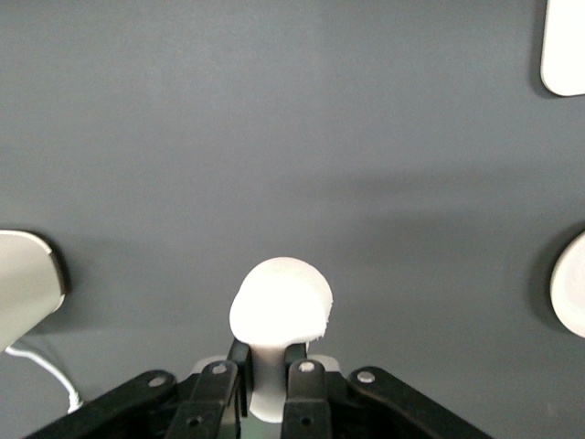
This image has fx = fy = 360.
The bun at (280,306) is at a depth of 143 mm.
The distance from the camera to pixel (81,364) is 590 mm.
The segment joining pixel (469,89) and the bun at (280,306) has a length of 419 mm.
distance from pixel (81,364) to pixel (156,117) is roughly 435 mm
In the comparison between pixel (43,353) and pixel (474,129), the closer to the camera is pixel (474,129).
